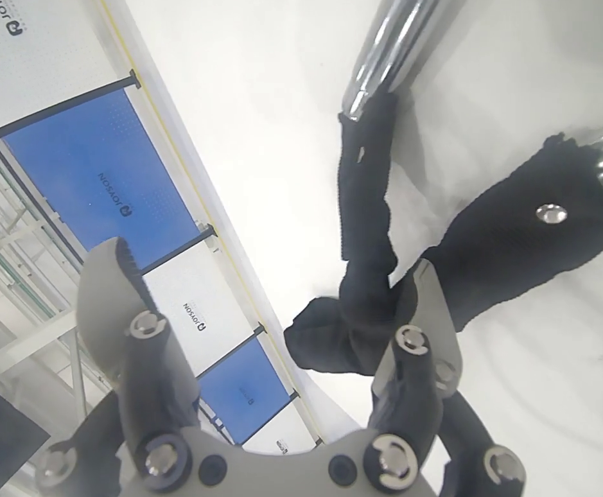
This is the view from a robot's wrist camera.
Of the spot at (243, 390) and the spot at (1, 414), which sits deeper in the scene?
Between the spot at (243, 390) and the spot at (1, 414), the one lying at greater depth is the spot at (243, 390).
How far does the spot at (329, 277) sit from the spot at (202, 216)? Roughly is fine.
The straight-line distance between the spot at (202, 216) and the spot at (329, 277) is 10 ft.
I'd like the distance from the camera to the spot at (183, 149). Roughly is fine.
The spot at (183, 149) sits 8 ft from the camera.
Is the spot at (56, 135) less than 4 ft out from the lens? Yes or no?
No.
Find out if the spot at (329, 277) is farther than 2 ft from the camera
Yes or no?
No.
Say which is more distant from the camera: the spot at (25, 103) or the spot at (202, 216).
Of the spot at (25, 103) and the spot at (202, 216), the one farther from the camera is the spot at (202, 216).
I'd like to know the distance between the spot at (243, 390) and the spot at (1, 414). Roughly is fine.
The spot at (243, 390) and the spot at (1, 414) sit about 8 ft from each other.
